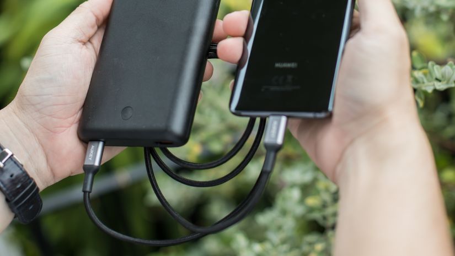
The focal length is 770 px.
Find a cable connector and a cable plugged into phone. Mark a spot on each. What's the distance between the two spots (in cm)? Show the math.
Cable connector: pixel (274, 139), depth: about 53.3 cm
Cable plugged into phone: pixel (198, 231), depth: about 52.5 cm
Difference across the image: about 8.1 cm
Depth difference = 53.3 - 52.5 = 0.8 cm
Total distance = sqrt(difference across the image^2 + depth difference^2) = sqrt(8.1^2 + 0.8^2) = 8.1 cm
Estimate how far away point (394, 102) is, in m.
0.523
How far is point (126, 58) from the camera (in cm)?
59.1
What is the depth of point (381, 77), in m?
0.520
